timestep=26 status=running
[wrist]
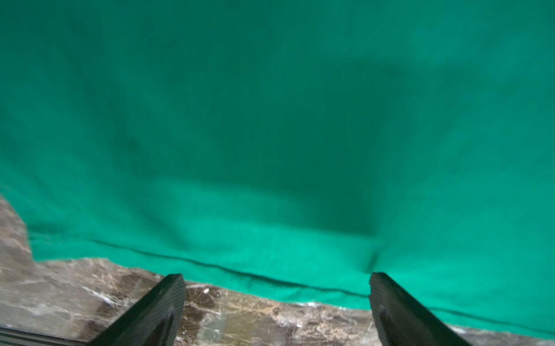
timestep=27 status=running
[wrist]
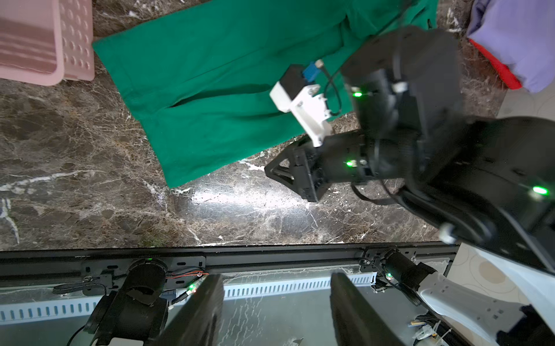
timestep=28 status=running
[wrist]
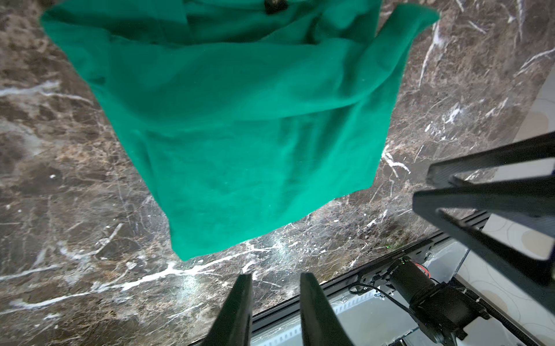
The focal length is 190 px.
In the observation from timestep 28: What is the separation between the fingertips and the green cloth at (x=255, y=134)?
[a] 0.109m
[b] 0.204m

[a] 0.109m

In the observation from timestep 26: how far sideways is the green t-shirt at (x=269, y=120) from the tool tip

0.002m left

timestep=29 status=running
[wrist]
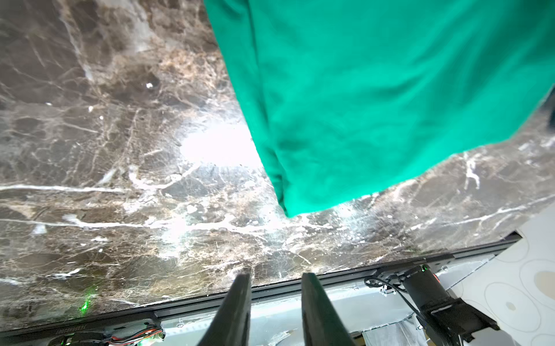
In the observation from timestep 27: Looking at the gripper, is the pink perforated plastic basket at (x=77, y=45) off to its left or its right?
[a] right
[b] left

[b] left

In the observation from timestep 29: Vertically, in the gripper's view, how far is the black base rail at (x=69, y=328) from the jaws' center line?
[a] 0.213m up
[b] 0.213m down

[b] 0.213m down

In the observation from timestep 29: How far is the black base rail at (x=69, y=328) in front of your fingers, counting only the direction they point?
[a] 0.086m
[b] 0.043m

[a] 0.086m

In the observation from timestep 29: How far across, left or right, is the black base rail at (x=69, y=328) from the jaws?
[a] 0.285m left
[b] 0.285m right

[a] 0.285m left

